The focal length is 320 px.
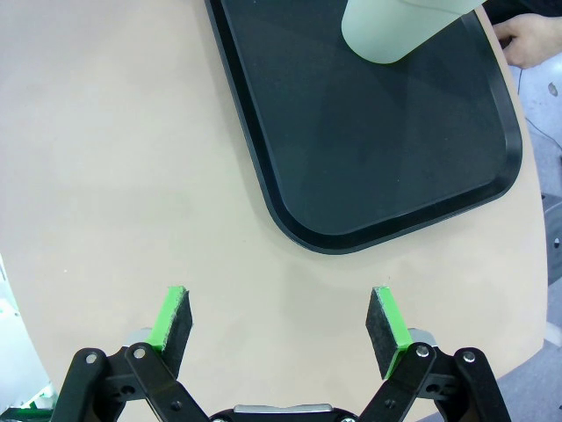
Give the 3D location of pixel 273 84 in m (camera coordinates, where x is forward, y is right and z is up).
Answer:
(0.252, -0.007, 0.113)

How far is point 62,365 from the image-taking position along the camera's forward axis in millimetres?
272

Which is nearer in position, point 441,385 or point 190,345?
point 441,385

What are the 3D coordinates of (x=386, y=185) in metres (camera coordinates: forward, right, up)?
(0.262, 0.091, 0.029)

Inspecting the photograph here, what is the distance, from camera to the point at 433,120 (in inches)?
10.18

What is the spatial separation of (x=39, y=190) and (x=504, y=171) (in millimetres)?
473

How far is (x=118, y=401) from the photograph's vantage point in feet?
0.28

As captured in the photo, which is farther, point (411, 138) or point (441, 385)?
point (411, 138)

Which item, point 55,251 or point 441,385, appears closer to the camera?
point 441,385

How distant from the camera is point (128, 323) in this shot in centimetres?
26.9

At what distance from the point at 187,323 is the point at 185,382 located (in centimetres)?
20.0

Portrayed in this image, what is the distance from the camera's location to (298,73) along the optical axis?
9.91 inches

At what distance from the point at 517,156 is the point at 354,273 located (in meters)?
0.21

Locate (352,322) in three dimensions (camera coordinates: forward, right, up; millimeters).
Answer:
(275, 65, -95)

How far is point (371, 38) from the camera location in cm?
21.2

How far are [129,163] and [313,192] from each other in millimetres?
164

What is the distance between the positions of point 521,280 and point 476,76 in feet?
0.74

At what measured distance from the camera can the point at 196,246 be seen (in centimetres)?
26.5

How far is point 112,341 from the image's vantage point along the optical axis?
0.887 feet

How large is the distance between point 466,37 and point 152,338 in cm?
36.4

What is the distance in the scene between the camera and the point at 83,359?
3.20 inches
